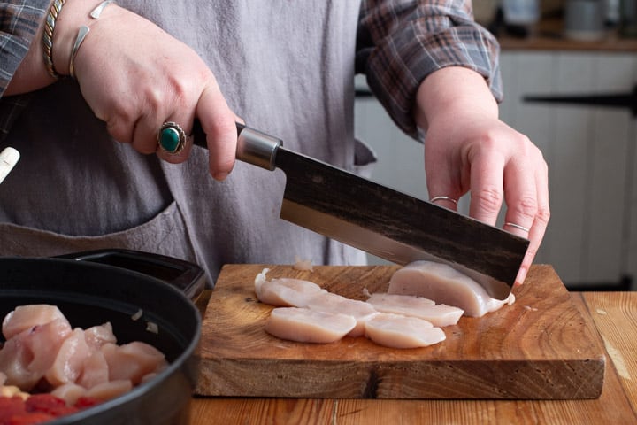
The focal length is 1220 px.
[INFO] camera depth of the raw chicken breast at x=444, y=288: 77.0 cm
[INFO] the knife width: 4.2 cm
